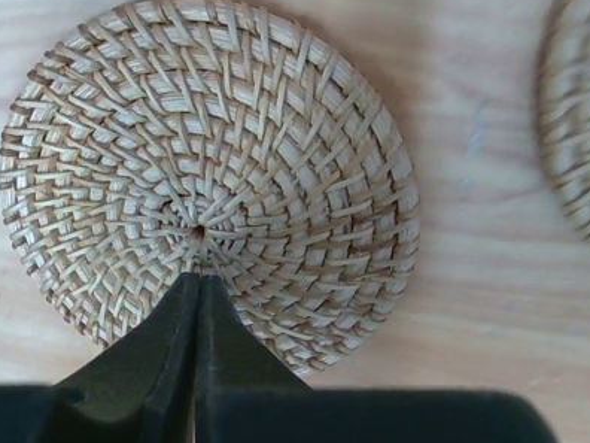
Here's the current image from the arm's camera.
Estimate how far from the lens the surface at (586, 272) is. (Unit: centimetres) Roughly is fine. 14 cm.
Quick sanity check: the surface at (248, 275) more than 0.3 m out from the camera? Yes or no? No.
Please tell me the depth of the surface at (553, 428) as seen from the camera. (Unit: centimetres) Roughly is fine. 16 cm.
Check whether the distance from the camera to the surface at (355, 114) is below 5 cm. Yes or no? No.
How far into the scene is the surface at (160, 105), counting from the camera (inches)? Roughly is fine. 5 in.
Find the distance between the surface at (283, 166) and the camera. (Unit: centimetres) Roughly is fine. 13 cm.
